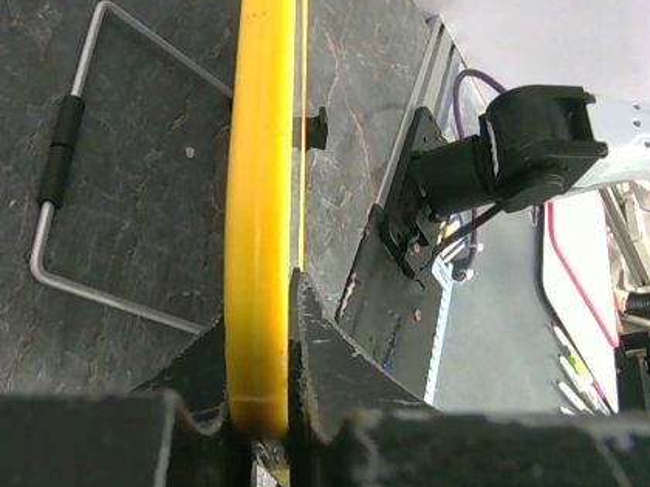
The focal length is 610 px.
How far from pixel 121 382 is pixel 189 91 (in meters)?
0.17

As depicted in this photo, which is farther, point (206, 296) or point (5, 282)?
point (206, 296)

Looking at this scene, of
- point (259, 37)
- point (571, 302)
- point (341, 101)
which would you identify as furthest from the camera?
point (571, 302)

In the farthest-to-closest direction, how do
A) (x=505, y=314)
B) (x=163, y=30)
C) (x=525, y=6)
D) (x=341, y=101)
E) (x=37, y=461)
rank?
(x=525, y=6) → (x=505, y=314) → (x=341, y=101) → (x=163, y=30) → (x=37, y=461)

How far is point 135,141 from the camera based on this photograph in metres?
0.30

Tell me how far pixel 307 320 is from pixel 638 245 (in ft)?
4.98

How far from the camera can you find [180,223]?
1.023 ft

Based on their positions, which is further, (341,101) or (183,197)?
(341,101)

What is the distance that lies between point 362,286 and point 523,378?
31.7cm

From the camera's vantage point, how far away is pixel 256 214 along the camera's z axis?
0.06 m

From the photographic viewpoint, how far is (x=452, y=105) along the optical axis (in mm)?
722

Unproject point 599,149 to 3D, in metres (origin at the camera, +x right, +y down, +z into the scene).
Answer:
(0.201, -0.070, 0.456)

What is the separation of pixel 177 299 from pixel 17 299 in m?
0.08

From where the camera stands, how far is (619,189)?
145.6cm

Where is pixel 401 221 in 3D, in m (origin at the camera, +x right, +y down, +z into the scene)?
(0.062, -0.018, 0.504)

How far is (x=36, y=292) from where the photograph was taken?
237 mm

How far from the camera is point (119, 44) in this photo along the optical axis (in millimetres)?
304

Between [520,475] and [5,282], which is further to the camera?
[5,282]

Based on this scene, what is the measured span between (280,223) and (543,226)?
89.1cm

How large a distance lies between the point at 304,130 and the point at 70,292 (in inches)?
7.99

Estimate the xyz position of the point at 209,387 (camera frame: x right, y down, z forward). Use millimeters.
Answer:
(-15, 19, 81)

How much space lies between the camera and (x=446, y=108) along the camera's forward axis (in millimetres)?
701

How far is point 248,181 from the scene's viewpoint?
0.06m
